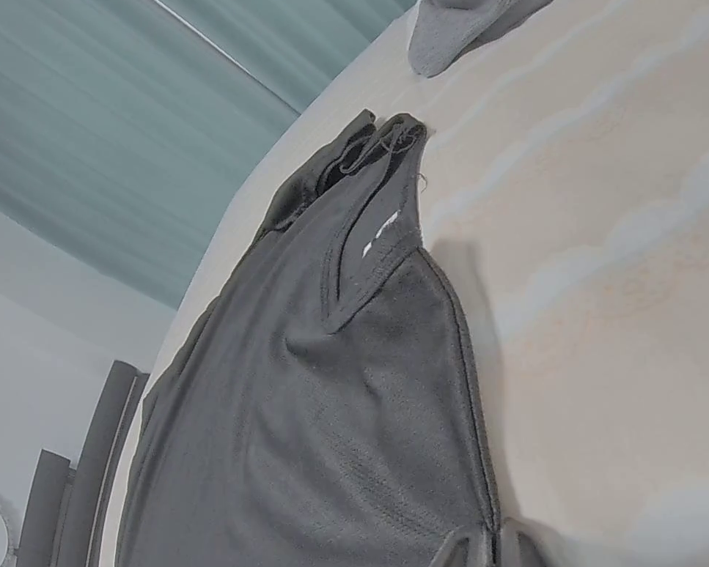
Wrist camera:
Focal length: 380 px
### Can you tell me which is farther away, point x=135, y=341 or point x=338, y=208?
Point x=135, y=341

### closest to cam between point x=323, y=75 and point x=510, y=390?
Point x=510, y=390

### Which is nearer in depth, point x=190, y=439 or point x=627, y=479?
Point x=627, y=479

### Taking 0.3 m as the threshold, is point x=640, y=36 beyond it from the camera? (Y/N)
N

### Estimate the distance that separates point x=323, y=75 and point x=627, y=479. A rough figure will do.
1.72 m

